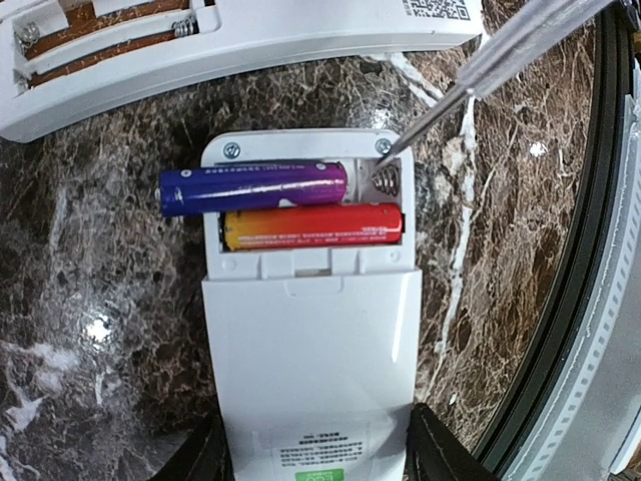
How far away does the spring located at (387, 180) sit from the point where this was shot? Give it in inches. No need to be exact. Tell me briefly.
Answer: The spring located at (387, 180) has a depth from the camera of 3 inches.
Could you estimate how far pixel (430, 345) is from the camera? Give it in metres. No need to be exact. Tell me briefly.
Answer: The distance from the camera to pixel (430, 345) is 0.12 metres.
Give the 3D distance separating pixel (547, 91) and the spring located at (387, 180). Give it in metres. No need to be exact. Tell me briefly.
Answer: Taking depth into account, pixel (547, 91) and the spring located at (387, 180) are 0.13 metres apart.
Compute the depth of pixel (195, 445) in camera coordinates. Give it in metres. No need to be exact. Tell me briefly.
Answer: Pixel (195, 445) lies at roughly 0.07 metres from the camera.
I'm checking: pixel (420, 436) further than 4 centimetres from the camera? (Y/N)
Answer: Y.
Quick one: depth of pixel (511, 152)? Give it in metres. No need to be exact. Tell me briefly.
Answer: Pixel (511, 152) is at a depth of 0.13 metres.
